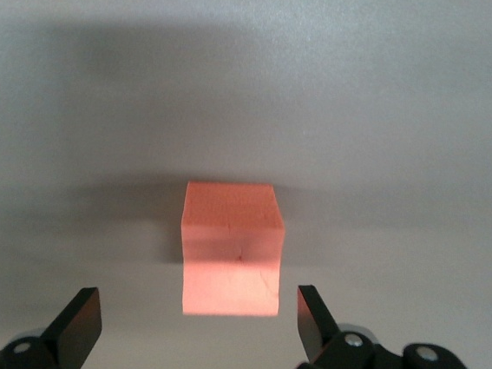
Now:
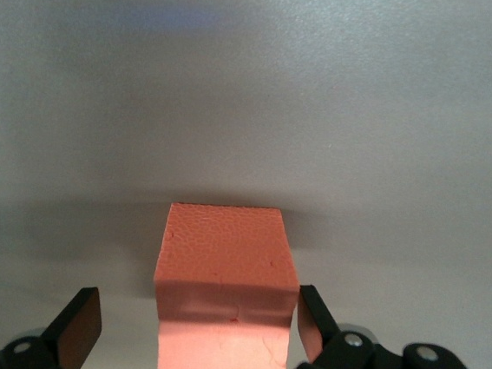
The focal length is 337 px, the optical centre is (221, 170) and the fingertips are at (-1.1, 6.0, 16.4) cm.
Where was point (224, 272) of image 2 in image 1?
[231, 222]
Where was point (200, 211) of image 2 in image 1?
[211, 186]
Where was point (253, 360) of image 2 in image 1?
[254, 291]
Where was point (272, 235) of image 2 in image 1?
[266, 200]
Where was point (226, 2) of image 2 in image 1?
[221, 30]
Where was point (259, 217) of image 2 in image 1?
[256, 190]
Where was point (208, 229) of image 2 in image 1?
[218, 197]
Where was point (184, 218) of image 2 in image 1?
[199, 190]
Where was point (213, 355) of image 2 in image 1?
[224, 288]
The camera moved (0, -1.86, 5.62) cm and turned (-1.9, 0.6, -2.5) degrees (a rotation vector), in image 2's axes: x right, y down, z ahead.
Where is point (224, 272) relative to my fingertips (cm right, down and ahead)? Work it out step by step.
Match in image 1: (231, 222)
Lens distortion: small
Without the rotation = (231, 222) rotated by (1.9, -0.6, 2.5) degrees = (225, 211)
Parallax in y = 211 - 272 = -61 px
Pixels from centre = 211 - 170 = 41 px
Depth = (focal length × move down - pixels from centre × move ahead) / parallax = (337 × (-1.86) - 41 × 5.62) / (-61) = (-626.82 - 230.42) / (-61) = -857.24 / (-61) = 14.1 cm
Right of the camera = (x - centre x) × depth / focal length = (224 - 221) × 14.1 / 337 = 0.1 cm
Down from the camera = (y - centre y) × depth / focal length = (272 - 170) × 14.1 / 337 = 4.3 cm
From the fingertips = (right, down, depth) - fingertips = (0.1, 4.3, 14.1) - (-1.1, 6.0, 16.4) = (1.2, -1.7, -2.3) cm
If I closed now, would that point be between the fingertips? no
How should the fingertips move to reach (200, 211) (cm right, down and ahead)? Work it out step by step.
Match in image 1: (211, 186)
Lens distortion: small
Without the rotation = (211, 186) rotated by (1.9, -0.6, 2.5) degrees = (207, 174)
Parallax in y = 174 - 211 = -37 px
Pixels from centre = 174 - 170 = 4 px
Depth = (focal length × move down - pixels from centre × move ahead) / parallax = (337 × (-1.86) - 4 × 5.62) / (-37) = (-626.82 - 22.48) / (-37) = -649.3 / (-37) = 17.5 cm
Right of the camera = (x - centre x) × depth / focal length = (200 - 221) × 17.5 / 337 = -1.1 cm
Down from the camera = (y - centre y) × depth / focal length = (211 - 170) × 17.5 / 337 = 2.1 cm
From the fingertips = (right, down, depth) - fingertips = (-1.1, 2.1, 17.5) - (-1.1, 6.0, 16.4) = (0.0, -3.9, 1.1) cm
If I closed now, would that point be between the fingertips? no
